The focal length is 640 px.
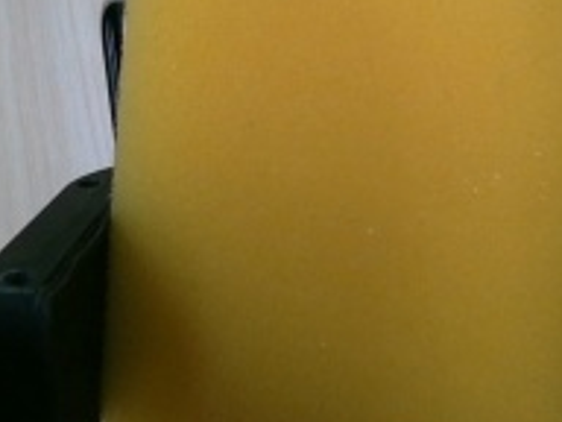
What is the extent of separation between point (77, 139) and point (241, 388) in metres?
0.124

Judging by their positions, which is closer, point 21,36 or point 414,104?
point 414,104

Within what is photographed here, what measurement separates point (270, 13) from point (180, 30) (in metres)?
0.011

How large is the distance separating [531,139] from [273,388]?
0.125 ft

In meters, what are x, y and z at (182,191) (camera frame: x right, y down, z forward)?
(-0.011, -0.002, 0.070)

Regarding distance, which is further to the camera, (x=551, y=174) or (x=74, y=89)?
(x=74, y=89)

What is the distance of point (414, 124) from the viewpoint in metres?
0.067

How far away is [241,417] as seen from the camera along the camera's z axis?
0.068m

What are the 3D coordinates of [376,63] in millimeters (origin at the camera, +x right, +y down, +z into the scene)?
(10, -16, 68)

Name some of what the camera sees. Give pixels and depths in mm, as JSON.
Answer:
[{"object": "yellow sponge", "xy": [384, 168], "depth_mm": 68}]

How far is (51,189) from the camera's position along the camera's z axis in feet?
0.577

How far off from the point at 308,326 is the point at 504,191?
25mm

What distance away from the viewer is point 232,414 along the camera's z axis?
0.068m

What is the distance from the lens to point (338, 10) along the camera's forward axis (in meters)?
0.069

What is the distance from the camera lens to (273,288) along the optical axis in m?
0.069

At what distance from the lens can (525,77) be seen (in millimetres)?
67

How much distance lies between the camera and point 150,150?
71 mm
